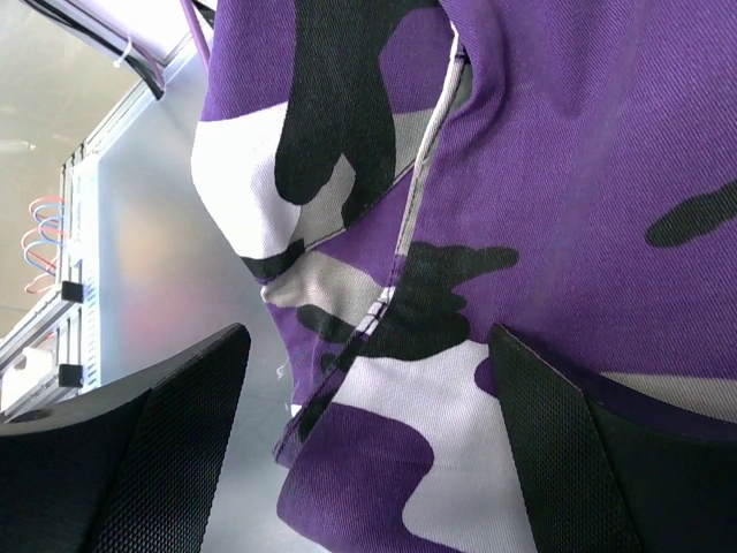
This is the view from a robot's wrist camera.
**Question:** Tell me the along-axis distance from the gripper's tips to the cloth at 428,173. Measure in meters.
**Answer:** 0.053 meters

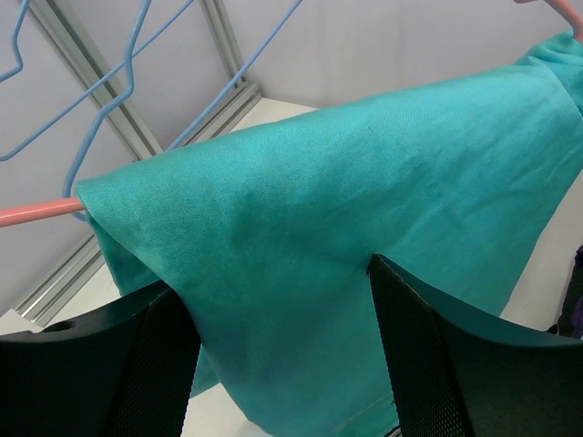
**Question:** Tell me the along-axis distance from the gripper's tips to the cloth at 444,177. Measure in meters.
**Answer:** 0.031 meters

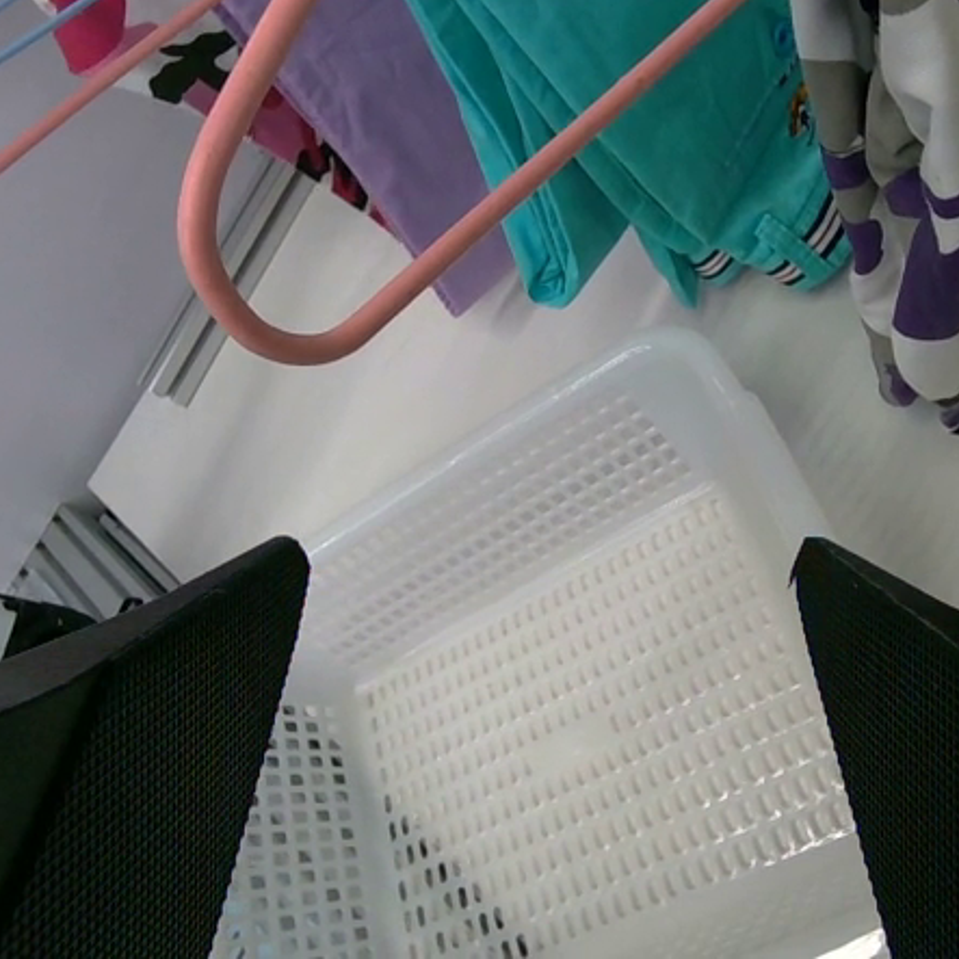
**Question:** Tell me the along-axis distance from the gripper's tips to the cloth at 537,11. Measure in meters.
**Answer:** 0.241 meters

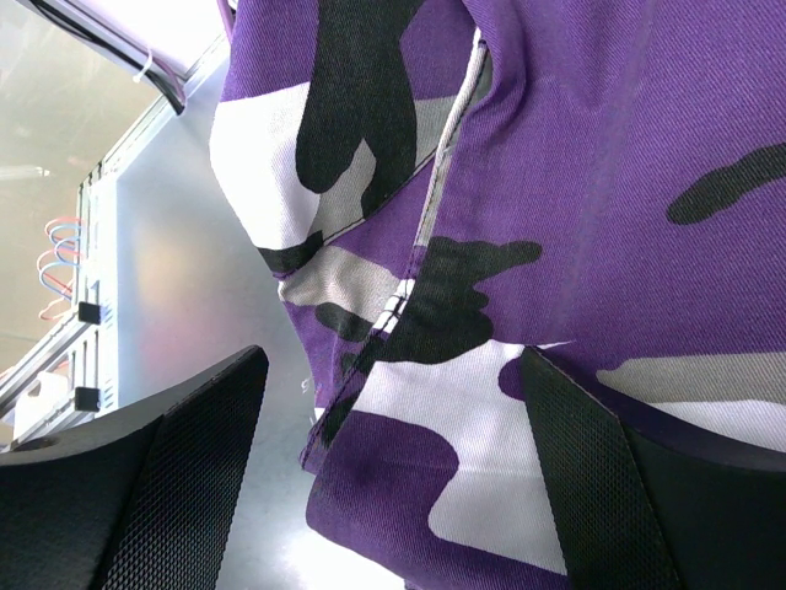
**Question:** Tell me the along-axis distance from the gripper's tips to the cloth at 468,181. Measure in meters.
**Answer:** 0.053 meters

